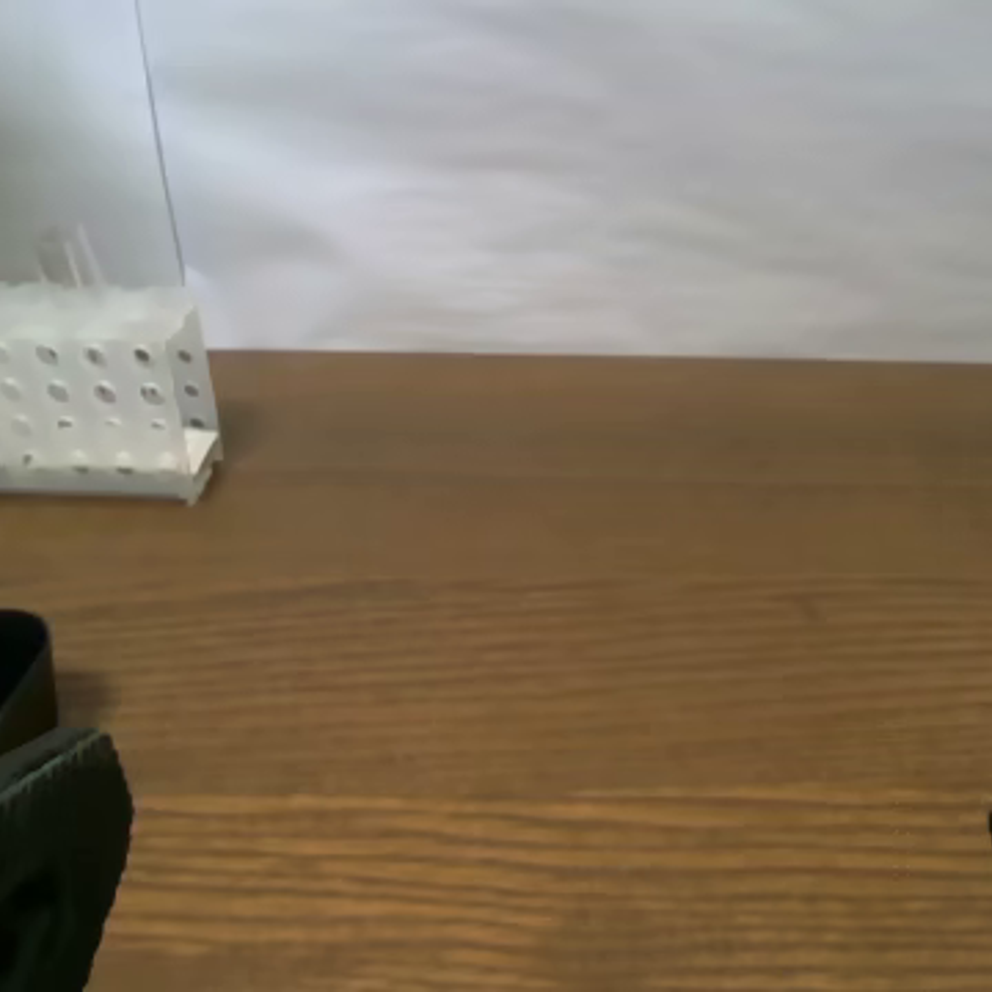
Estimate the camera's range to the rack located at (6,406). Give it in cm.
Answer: 43.2cm
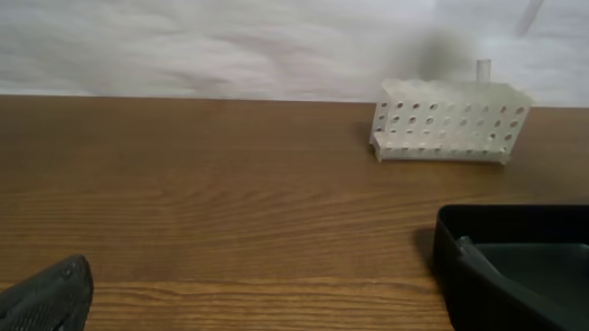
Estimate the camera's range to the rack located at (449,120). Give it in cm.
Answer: 45.8cm
